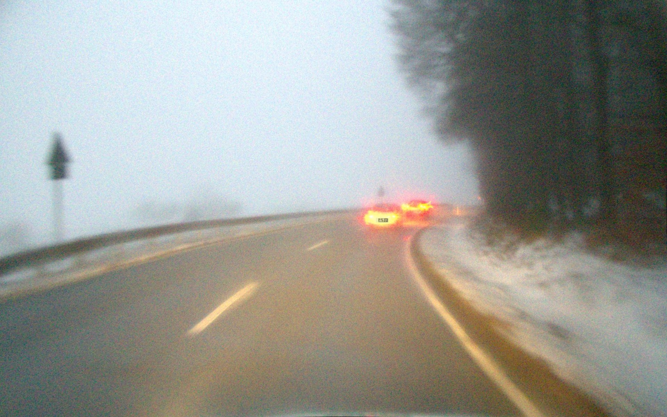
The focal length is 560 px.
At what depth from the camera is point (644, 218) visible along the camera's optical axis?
12.1 m

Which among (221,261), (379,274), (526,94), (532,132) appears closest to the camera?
(379,274)

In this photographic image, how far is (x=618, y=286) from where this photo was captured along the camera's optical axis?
9724mm

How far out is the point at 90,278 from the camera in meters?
10.7

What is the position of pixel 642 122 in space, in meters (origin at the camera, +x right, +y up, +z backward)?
(6.79, 1.76, -12.55)

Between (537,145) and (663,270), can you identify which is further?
(537,145)

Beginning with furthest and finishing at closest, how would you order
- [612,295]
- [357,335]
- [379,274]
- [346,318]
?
[379,274] > [612,295] > [346,318] > [357,335]

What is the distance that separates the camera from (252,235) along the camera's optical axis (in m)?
24.0

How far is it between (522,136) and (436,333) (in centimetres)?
1762

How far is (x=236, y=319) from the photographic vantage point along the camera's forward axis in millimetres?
7453

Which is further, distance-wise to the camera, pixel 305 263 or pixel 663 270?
pixel 305 263

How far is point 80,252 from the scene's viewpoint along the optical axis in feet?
38.6

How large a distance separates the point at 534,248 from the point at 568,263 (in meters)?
2.92

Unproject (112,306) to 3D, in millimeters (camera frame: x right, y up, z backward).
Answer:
(-3289, -1404, -8147)

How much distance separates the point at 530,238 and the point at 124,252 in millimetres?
11947

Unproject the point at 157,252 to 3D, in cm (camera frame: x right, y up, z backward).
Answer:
(-513, -127, -1581)

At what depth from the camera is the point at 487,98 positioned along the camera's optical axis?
70.7ft

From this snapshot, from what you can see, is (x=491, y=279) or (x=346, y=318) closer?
(x=346, y=318)

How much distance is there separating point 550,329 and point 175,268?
8.13 meters

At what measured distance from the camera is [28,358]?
5.40m

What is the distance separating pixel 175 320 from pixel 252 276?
401cm

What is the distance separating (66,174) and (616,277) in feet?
38.7

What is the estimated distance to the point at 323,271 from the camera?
12.7 m
